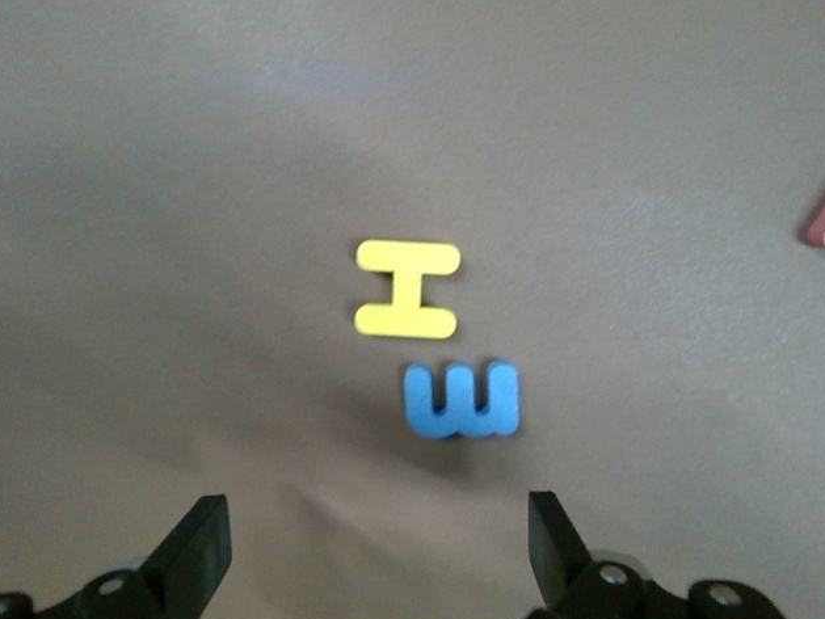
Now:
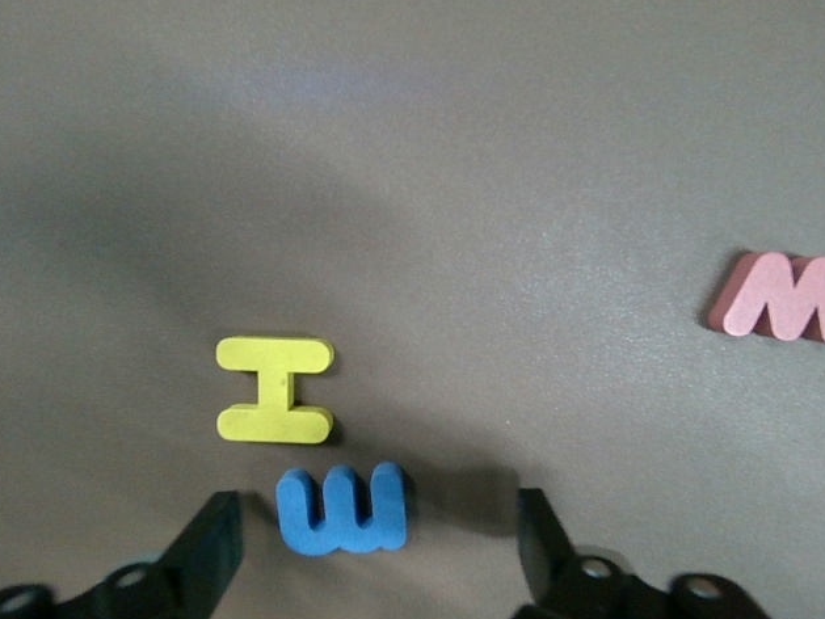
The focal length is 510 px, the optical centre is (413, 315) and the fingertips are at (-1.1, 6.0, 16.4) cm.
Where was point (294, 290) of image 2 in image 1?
[425, 201]
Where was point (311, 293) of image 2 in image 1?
[438, 205]
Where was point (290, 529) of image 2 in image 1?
[415, 415]
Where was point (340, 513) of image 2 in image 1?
[460, 402]
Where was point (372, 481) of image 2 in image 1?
[490, 375]
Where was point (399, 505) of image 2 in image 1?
[513, 397]
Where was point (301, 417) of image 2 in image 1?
[429, 315]
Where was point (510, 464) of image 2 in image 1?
[613, 364]
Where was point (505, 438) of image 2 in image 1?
[609, 341]
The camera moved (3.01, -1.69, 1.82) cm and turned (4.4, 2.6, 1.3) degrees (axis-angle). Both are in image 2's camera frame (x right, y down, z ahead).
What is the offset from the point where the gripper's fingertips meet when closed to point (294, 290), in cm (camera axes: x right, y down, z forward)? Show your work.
Same point in image 1: (425, 201)
Lens distortion: small
Corrected for the turn = (425, 201) rotated by (-4.4, -2.6, -1.3) degrees = (400, 242)
Parallax in x = 400 - 294 = 106 px
Pixels from centre = 400 - 413 = -13 px
Depth = (focal length * move right - pixels from centre * move ahead) / parallax = (510 * 3.01 - (-13) * 1.82) / 106 = (1535.1 - (-23.66)) / 106 = 1558.76 / 106 = 14.7 cm
Right of the camera = (x - centre x) * depth / focal length = (294 - 413) * 14.7 / 510 = -3.4 cm
Down from the camera = (y - centre y) * depth / focal length = (290 - 315) * 14.7 / 510 = -0.7 cm
Offset = (right, down, depth) - fingertips = (-3.4, -0.7, 14.7) - (-1.1, 6.0, 16.4) = (-2.3, -6.7, -1.7) cm
If I closed now, would that point be between the fingertips? no
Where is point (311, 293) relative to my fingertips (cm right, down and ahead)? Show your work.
Same point in image 1: (438, 205)
Lens distortion: small
Corrected for the turn = (438, 205) rotated by (-4.4, -2.6, -1.3) degrees = (413, 245)
Parallax in x = 413 - 311 = 102 px
Pixels from centre = 413 - 413 = 0 px
Depth = (focal length * move right - pixels from centre * move ahead) / parallax = (510 * 3.01 - 0 * 1.82) / 102 = (1535.1 - 0) / 102 = 1535.1 / 102 = 15.0 cm
Right of the camera = (x - centre x) * depth / focal length = (311 - 413) * 15.0 / 510 = -3.0 cm
Down from the camera = (y - centre y) * depth / focal length = (293 - 315) * 15.0 / 510 = -0.6 cm
Offset = (right, down, depth) - fingertips = (-3.0, -0.6, 15.0) - (-1.1, 6.0, 16.4) = (-1.9, -6.6, -1.4) cm
If I closed now, would that point be between the fingertips? no
